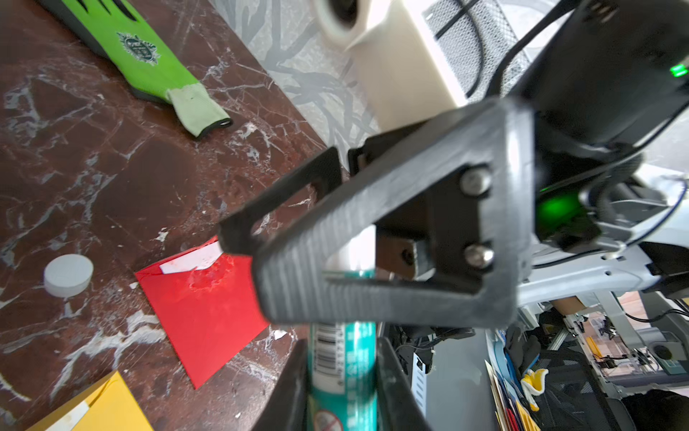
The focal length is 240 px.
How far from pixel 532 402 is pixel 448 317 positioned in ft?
2.626

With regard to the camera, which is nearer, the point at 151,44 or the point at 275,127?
the point at 151,44

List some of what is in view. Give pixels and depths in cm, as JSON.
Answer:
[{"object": "glue stick", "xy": [344, 358], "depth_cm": 6.5}]

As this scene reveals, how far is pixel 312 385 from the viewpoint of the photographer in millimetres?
67

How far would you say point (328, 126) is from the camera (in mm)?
653

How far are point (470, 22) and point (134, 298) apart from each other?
630mm

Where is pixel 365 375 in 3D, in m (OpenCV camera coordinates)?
(0.006, 0.042, 0.066)

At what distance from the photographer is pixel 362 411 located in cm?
6.2

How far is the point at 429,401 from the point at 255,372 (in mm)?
321

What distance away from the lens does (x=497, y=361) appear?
0.665 meters

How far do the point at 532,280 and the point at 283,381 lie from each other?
38.4cm

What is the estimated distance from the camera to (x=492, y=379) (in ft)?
1.965

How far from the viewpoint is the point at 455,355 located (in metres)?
0.546

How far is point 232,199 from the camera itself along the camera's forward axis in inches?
12.83

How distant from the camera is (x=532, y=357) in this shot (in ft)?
2.236

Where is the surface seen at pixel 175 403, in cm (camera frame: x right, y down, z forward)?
(-13.7, 14.5, 19.7)

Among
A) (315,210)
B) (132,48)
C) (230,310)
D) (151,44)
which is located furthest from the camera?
(151,44)

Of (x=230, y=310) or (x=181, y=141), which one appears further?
(x=181, y=141)
